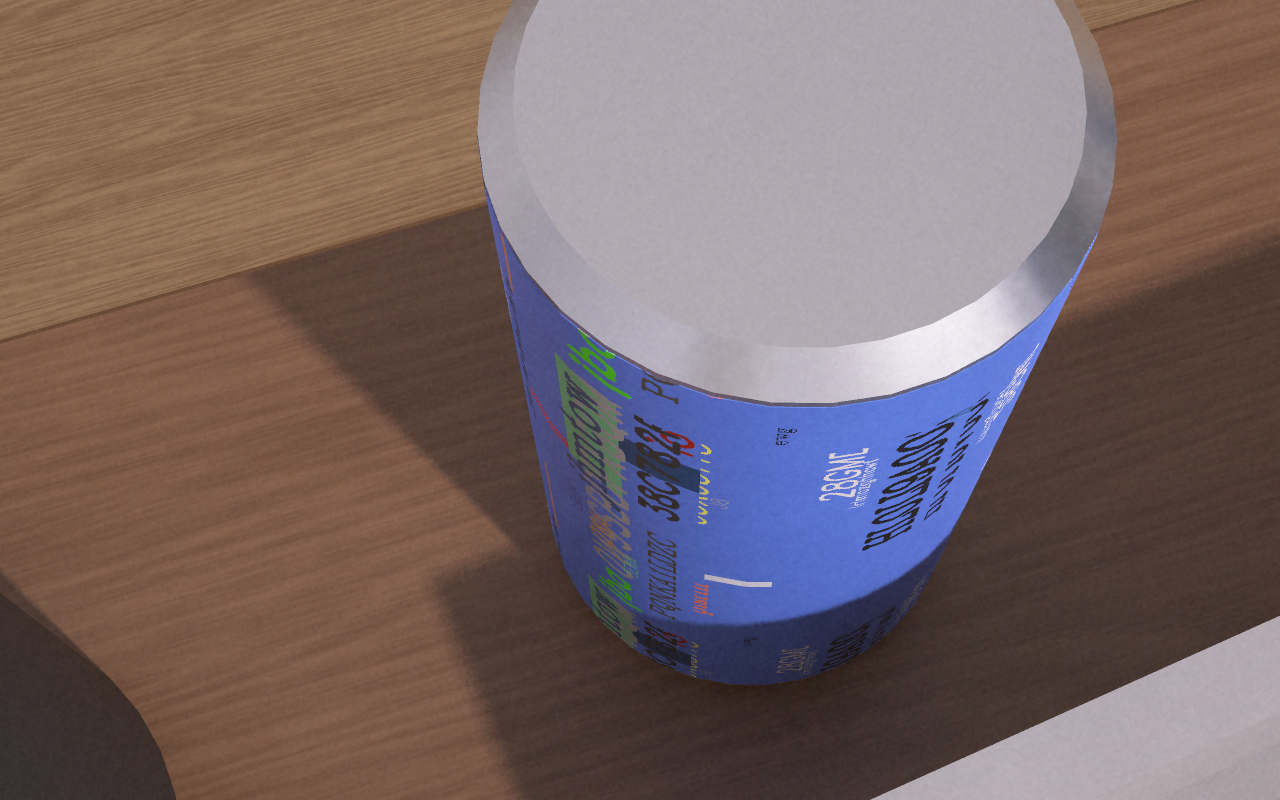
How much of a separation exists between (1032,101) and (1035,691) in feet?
0.420

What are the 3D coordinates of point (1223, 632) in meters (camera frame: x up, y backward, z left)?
(-0.038, -0.269, -0.095)

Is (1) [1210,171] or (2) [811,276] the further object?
(1) [1210,171]

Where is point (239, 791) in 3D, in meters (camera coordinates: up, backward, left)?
(-0.062, -0.262, 0.063)

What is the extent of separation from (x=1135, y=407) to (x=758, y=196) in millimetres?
145

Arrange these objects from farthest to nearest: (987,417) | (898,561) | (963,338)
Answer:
(898,561) → (987,417) → (963,338)

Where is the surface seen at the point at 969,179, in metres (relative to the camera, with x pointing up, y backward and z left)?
(0.022, -0.163, -0.033)

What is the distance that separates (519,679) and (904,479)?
4.08 inches

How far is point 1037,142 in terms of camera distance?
16.5 cm

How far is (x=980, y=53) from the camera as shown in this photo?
0.169 metres

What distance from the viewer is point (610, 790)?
0.261 metres

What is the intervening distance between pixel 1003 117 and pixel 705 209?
1.25 inches

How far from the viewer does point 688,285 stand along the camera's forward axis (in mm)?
159

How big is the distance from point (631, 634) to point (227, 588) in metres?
0.070

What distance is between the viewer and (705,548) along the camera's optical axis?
0.202 meters

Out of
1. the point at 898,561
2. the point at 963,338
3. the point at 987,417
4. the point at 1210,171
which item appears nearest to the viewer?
the point at 963,338

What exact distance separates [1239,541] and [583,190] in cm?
16.0

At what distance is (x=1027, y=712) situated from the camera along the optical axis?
0.265 meters

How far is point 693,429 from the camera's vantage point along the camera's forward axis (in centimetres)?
16.9

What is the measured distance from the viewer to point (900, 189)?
0.163m

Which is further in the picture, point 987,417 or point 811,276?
point 987,417

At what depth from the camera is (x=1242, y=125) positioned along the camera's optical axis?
0.307m

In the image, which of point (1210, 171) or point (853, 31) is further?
point (1210, 171)
